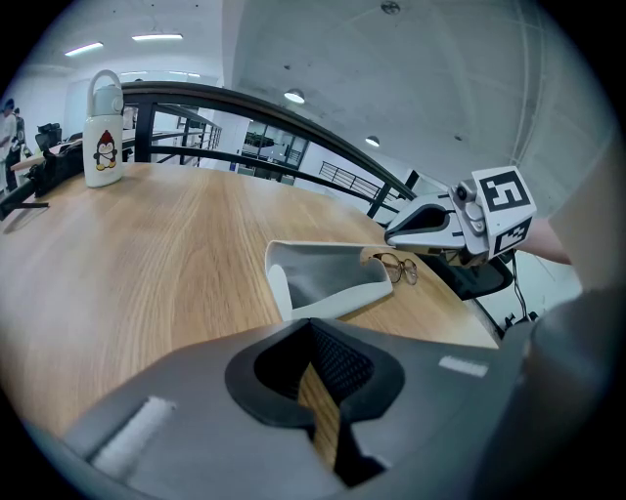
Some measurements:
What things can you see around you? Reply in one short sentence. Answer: I can see a bottle with a penguin picture, an open case, a pair of glasses, another gripper with black-and-white markers, and a dark railing.
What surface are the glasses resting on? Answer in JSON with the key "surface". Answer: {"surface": "wooden table"}
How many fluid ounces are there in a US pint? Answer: 16 fluid ounces
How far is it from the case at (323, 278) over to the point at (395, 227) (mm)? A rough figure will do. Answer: Somewhere around 127mm.
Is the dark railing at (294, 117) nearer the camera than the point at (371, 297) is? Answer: No.
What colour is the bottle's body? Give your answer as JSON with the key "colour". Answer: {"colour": "white"}
